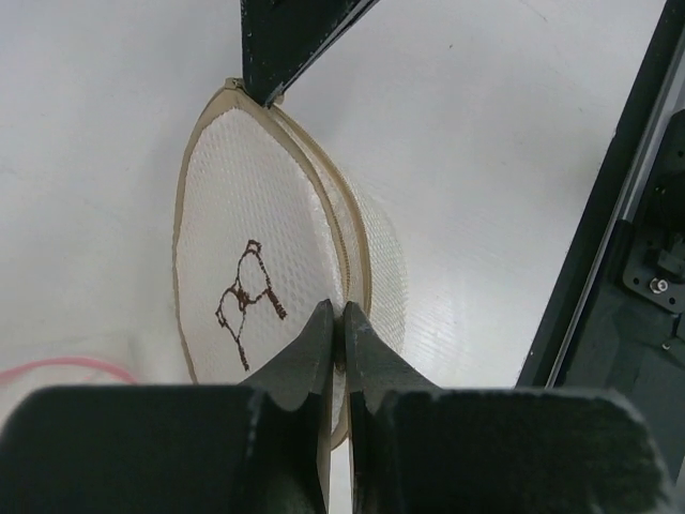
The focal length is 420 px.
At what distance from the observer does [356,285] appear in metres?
0.147

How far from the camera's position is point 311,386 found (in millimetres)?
78

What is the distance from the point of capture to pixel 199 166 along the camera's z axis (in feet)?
0.704

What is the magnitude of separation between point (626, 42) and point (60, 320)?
576 mm

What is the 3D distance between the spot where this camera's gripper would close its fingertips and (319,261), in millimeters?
19

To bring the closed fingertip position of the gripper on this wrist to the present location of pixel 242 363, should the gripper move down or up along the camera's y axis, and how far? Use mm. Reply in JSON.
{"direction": "down", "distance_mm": 31}

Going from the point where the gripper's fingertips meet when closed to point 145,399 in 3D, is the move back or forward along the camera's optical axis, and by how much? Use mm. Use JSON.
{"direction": "back", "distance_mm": 116}

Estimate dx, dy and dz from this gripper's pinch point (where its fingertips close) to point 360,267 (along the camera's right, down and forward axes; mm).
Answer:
(7, -16, 1)

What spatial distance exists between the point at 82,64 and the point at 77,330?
0.210 m

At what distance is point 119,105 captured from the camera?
33.3cm

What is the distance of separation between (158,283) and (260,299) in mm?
175

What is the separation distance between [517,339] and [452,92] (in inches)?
9.05

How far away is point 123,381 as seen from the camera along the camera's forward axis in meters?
0.253

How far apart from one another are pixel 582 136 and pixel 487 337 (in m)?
0.219

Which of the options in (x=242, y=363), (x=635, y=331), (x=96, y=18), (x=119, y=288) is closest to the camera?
(x=242, y=363)

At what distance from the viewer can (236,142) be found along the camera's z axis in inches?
7.28

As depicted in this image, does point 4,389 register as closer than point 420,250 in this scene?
Yes

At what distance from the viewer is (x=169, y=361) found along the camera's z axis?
1.034 ft

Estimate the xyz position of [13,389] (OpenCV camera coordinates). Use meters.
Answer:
(-0.179, 0.067, 0.223)

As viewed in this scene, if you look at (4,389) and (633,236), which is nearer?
(4,389)

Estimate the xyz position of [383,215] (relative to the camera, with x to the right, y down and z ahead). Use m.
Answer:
(0.031, -0.040, 0.353)

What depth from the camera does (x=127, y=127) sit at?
1.088ft

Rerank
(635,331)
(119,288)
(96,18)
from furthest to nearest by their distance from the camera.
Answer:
(635,331), (96,18), (119,288)

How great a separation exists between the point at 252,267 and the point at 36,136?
258mm

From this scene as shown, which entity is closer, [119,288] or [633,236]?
[119,288]

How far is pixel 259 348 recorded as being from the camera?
0.616ft

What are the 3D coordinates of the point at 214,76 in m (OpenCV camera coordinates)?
(-0.110, -0.156, 0.349)
